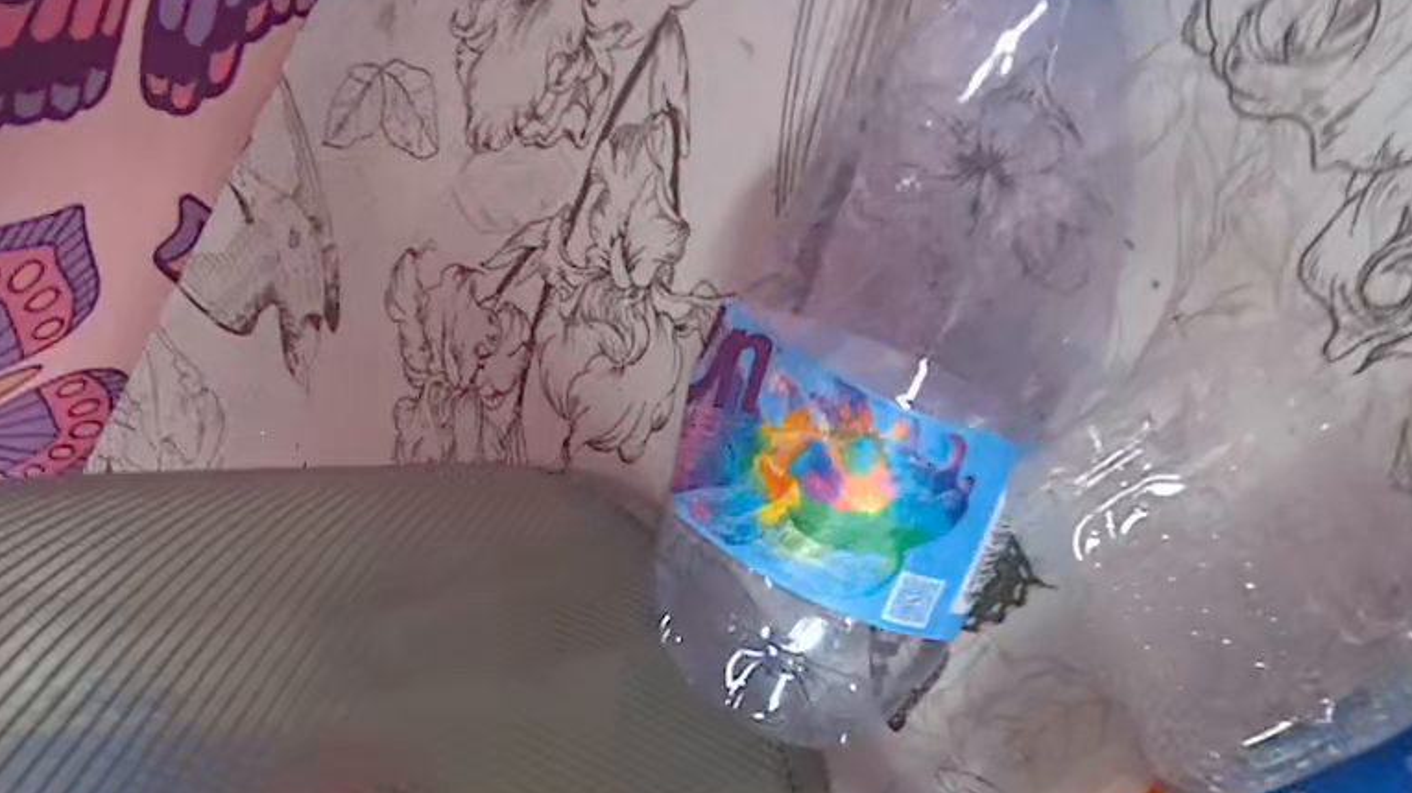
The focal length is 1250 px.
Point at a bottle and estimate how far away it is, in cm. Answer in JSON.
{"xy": [879, 380], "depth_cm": 27.3}
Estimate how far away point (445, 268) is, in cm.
44.3
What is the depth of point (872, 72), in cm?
33.0
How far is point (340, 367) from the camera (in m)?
0.49
